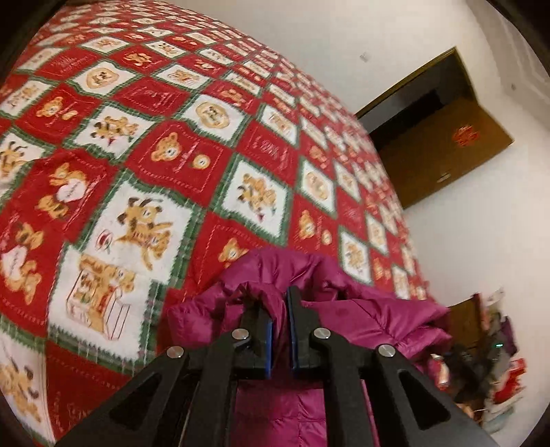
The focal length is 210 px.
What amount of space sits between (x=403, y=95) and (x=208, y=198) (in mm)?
4208

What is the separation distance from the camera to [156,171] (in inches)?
6.40

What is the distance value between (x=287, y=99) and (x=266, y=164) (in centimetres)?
30.0

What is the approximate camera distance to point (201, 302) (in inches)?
4.82

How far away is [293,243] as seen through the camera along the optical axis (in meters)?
0.237

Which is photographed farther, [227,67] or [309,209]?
[227,67]

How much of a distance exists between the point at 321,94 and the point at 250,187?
804 mm

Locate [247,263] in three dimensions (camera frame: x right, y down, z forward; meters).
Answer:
(-0.021, 0.019, 0.148)

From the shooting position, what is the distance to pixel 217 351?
0.210 ft

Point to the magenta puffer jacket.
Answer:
(361, 309)

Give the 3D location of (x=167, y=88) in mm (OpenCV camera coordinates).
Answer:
(-150, -205, 209)

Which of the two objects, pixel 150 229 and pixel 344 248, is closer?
pixel 150 229

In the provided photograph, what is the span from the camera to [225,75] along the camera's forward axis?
0.309 metres

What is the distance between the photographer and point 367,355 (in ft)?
0.221

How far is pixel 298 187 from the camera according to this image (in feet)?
0.943

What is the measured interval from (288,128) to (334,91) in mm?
1826

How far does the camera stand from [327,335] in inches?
2.93

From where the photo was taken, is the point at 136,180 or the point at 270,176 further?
the point at 270,176
